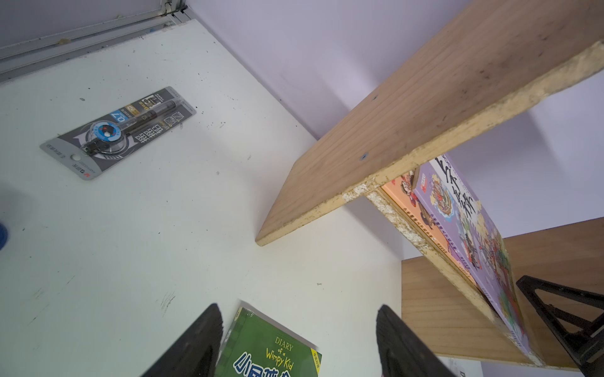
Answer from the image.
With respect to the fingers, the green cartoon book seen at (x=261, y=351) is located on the left.
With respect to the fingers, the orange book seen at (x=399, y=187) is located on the right.
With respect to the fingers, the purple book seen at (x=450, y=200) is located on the right.
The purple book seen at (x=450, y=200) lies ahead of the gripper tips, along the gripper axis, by 17.3 cm.
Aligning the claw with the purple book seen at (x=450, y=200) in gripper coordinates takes 19.2 cm right and 4.2 cm down.
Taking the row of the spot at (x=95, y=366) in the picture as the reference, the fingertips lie above it.
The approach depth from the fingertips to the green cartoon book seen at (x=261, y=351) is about 9.5 cm.
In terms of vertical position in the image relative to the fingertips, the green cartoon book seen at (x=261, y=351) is further down.
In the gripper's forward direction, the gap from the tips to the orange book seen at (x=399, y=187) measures 12.0 cm.
